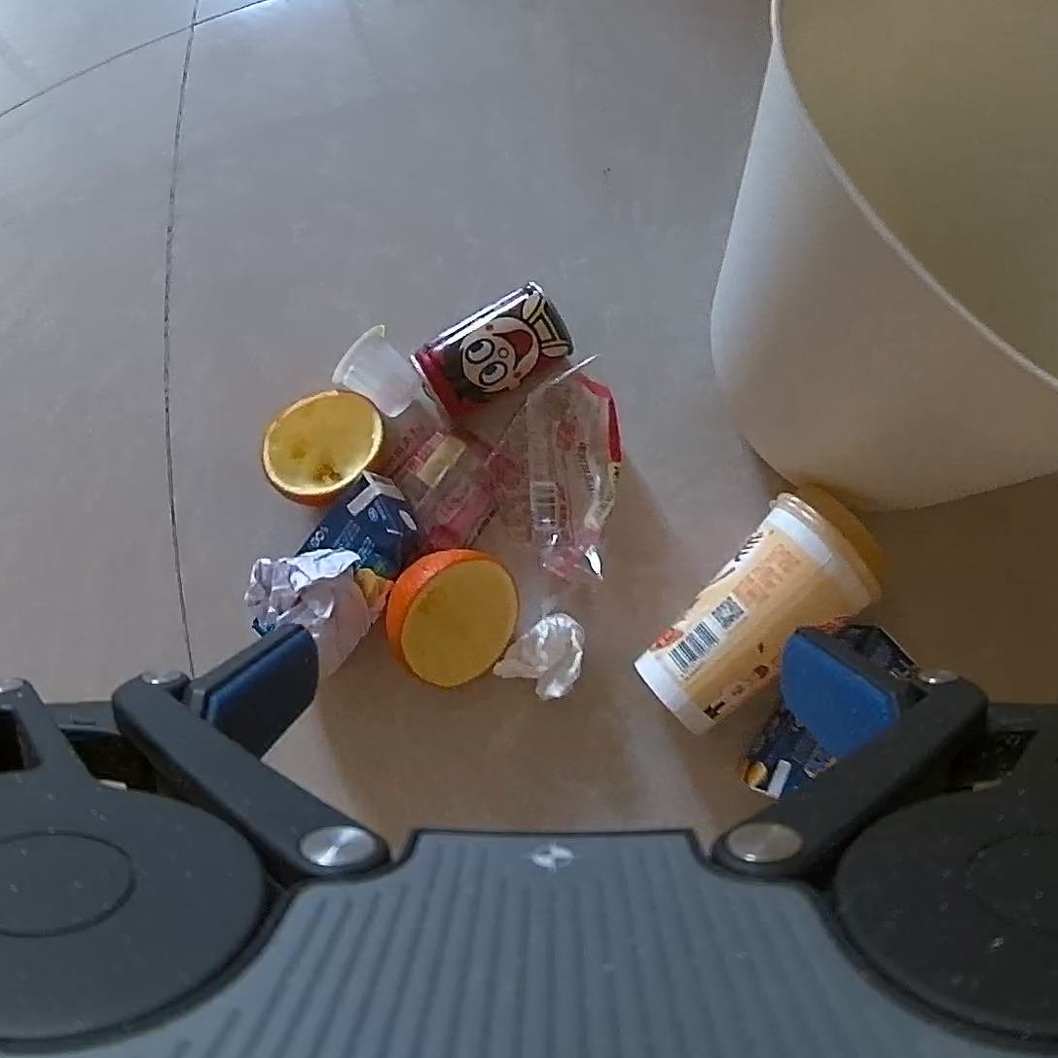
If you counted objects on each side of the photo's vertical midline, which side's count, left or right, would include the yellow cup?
Right
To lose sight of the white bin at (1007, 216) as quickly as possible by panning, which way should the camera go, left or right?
Left
